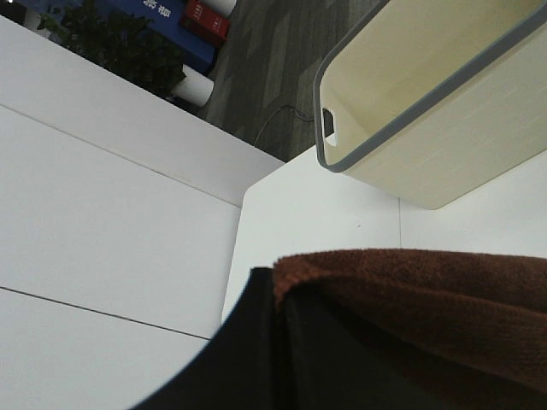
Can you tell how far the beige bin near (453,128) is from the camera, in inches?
20.4 inches

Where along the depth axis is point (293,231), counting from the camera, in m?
0.971 metres

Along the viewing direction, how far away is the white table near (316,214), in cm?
92.0 centimetres

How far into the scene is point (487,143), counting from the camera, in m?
0.543 metres

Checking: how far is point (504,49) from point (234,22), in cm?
464.7 centimetres

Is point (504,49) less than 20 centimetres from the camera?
no

